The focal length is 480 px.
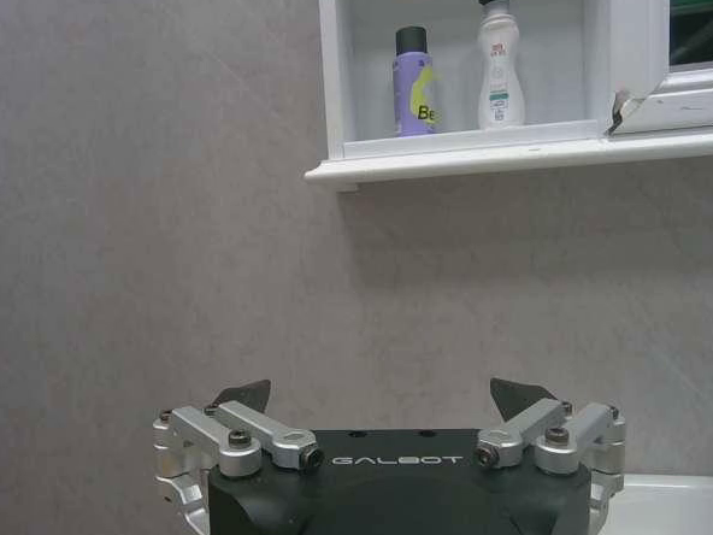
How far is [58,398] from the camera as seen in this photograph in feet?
2.249

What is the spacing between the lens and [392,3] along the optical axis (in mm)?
549

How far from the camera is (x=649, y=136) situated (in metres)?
0.421

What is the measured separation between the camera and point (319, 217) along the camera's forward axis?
593 millimetres

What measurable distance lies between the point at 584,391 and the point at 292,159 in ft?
1.493

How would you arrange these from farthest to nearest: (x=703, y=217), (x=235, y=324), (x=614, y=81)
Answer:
(x=235, y=324) > (x=703, y=217) > (x=614, y=81)

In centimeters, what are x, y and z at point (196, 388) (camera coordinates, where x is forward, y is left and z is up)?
(64.6, 22.2, -16.9)

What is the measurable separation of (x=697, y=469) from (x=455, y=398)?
285mm

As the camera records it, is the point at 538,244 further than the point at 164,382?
No

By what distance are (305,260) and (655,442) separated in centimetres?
47.4

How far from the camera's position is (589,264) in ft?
1.753

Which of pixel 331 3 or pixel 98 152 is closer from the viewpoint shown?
pixel 331 3

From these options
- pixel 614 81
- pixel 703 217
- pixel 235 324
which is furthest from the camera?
pixel 235 324

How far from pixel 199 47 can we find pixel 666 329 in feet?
2.174

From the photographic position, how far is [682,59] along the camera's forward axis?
461 mm

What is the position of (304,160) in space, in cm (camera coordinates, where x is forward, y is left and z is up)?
(59.0, 6.5, 13.4)

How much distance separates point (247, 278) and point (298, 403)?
0.179m

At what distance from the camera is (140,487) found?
676mm

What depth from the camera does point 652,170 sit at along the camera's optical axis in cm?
51.4

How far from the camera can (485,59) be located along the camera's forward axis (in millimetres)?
489

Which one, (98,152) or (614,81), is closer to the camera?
(614,81)

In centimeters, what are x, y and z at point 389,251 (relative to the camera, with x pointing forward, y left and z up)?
(57.9, -4.2, 2.0)

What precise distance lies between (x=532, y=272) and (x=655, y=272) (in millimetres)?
133
